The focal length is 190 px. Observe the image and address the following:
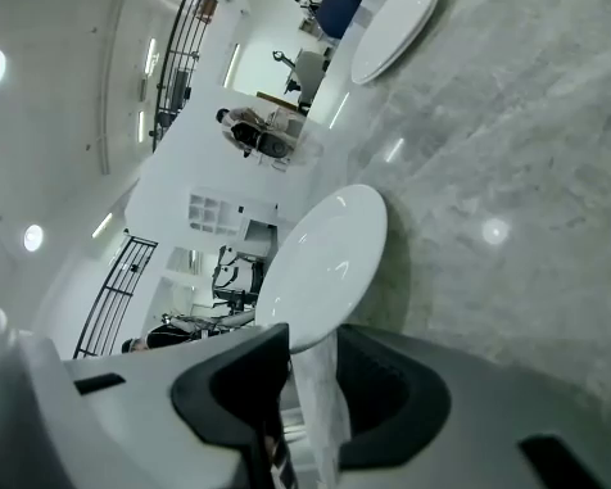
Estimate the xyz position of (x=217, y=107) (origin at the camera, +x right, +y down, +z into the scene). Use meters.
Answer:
(-1.481, -2.238, 2.611)

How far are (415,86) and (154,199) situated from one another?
4.690 meters

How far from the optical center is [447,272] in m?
0.074

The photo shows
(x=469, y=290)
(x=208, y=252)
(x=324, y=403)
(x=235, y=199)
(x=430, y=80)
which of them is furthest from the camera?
(x=208, y=252)

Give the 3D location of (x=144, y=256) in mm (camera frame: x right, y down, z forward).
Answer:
(-4258, 369, 4339)

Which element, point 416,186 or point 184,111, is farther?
point 184,111

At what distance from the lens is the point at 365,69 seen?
16.4 cm

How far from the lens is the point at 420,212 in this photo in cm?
9.4

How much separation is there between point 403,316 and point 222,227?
4308mm

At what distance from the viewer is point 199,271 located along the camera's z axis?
703.7 cm

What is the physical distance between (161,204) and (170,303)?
9.793ft

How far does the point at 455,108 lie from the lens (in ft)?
0.247

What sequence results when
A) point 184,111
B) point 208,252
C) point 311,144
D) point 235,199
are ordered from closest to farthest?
point 311,144 → point 184,111 → point 235,199 → point 208,252

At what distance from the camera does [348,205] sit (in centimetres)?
13.9

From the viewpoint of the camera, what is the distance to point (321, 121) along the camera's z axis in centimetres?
31.4

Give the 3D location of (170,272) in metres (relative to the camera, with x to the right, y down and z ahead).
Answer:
(-3.132, 0.691, 4.007)

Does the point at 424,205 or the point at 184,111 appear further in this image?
the point at 184,111

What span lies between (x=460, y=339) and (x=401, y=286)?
0.041m

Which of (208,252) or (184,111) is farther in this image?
(208,252)

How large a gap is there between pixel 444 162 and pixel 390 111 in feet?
0.272

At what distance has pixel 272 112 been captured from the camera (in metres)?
2.577

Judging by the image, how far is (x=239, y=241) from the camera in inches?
153.43

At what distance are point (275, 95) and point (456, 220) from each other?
5524 mm
